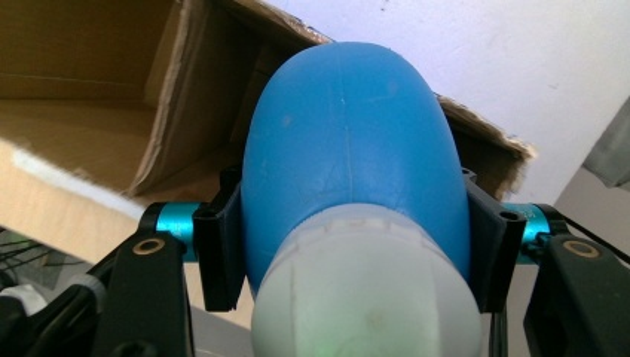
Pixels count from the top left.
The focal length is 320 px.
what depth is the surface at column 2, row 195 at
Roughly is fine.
35 centimetres
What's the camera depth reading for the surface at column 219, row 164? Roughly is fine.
23 centimetres
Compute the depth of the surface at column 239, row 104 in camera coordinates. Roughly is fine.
29 centimetres
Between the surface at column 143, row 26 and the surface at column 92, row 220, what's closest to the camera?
the surface at column 143, row 26
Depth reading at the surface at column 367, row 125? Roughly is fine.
8 centimetres
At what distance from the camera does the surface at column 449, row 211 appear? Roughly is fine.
8 centimetres
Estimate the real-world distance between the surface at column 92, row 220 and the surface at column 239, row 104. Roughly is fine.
22 centimetres
